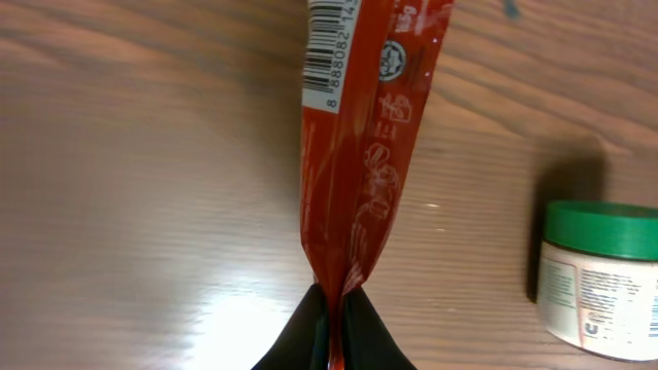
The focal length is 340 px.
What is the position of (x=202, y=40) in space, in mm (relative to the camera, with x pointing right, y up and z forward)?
(-70, 78, 178)

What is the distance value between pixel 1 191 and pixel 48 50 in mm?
74

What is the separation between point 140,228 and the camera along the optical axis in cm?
18.2

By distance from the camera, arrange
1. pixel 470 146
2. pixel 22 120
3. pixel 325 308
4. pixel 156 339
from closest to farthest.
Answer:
pixel 325 308 < pixel 22 120 < pixel 156 339 < pixel 470 146

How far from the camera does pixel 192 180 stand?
0.606 feet

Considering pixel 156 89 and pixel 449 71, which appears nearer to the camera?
pixel 156 89

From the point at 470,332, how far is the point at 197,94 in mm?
237

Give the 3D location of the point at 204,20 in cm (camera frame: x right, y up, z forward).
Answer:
(-6.8, 8.8, 17.7)

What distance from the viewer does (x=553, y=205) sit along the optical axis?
0.221 m

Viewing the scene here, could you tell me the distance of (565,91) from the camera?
23.1 centimetres

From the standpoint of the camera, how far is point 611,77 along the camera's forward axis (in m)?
0.238

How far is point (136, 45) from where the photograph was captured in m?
0.172

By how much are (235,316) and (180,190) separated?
8.1cm

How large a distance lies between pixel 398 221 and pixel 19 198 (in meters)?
0.207

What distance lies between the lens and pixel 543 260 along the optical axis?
21.9 centimetres

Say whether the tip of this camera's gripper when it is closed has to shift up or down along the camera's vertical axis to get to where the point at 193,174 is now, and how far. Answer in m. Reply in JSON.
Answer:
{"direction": "up", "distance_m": 0.040}

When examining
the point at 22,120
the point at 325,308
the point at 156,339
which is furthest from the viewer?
the point at 156,339

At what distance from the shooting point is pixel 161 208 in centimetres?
18.3

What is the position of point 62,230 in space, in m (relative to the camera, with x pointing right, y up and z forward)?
(-0.142, -0.024, 0.174)

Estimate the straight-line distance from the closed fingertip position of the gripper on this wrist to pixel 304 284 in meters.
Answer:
0.115

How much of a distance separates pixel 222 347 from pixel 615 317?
0.226 m

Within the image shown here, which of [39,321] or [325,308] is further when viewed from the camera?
[39,321]

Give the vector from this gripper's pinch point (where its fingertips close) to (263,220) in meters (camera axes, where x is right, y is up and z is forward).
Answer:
(-0.039, 0.013, 0.100)

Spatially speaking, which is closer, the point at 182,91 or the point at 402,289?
the point at 182,91

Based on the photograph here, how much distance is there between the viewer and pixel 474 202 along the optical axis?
22.5 centimetres

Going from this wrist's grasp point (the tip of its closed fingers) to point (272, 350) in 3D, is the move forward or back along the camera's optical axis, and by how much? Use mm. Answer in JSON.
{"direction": "back", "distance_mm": 35}

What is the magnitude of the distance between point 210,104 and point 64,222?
98 mm
